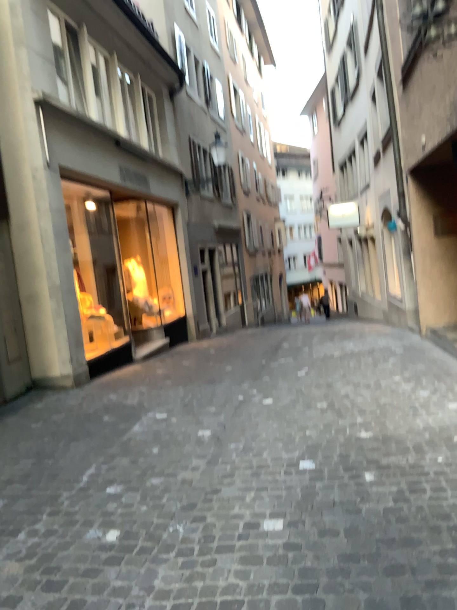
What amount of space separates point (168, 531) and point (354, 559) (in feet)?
3.15

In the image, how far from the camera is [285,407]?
457 centimetres

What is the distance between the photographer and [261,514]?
2.66m

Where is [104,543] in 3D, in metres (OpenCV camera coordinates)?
(-0.62, 1.23, 2.57)

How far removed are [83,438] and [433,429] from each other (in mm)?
2688

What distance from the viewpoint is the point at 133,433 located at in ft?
13.8

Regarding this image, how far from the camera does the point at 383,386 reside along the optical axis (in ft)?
15.7

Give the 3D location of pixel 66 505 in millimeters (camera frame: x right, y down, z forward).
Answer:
(-945, 1214, 2998)

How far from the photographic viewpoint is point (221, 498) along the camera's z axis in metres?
2.91

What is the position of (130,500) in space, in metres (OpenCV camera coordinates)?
(-0.57, 1.19, 3.00)

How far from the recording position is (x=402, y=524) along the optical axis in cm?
238

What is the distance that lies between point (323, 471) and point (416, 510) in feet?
2.20

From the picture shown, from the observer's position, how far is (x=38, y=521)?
283 centimetres

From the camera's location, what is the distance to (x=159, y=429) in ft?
14.1

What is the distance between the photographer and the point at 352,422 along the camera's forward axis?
3920 mm
